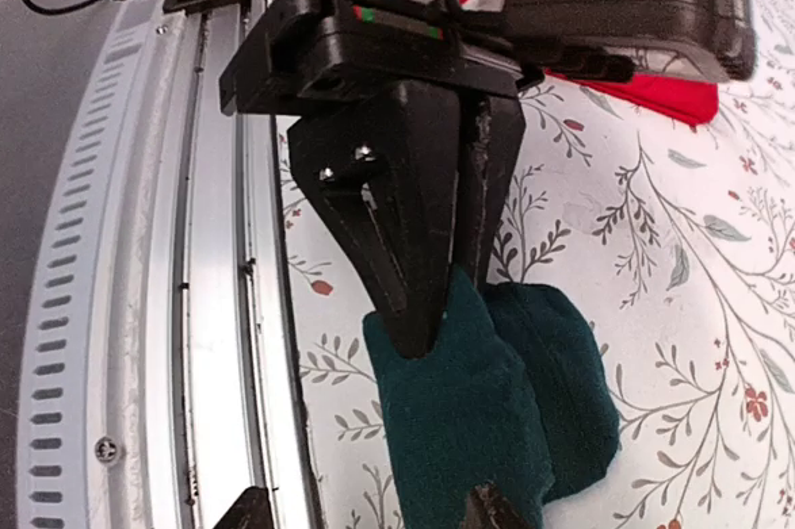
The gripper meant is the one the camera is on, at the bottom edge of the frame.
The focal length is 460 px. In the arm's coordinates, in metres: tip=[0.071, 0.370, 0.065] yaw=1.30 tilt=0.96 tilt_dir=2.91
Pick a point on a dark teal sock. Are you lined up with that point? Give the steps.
Dark teal sock: at (462, 421)
Where the gripper would land if lowered straight down: (380, 506)
Gap right in the picture: about 0.025 m
Gap up in the picture: about 0.022 m
Picture right, in the arm's axes = (cos(yaw), sin(yaw)) = (cos(1.30), sin(1.30)) = (0.267, 0.964)
Picture up, in the arm's axes = (-sin(yaw), cos(yaw)) = (-0.964, 0.267)
Move = gap right * picture right + gap up * picture up = 0.025 * (0.267, 0.964) + 0.022 * (-0.964, 0.267) = (-0.015, 0.030) m
Target = tip + move = (0.071, 0.370) + (-0.015, 0.030) = (0.056, 0.400) m
Distance to move = sqrt((-0.015)^2 + 0.030^2) = 0.034 m
Lined up (within 0.02 m)? 0.034 >= 0.02, so no
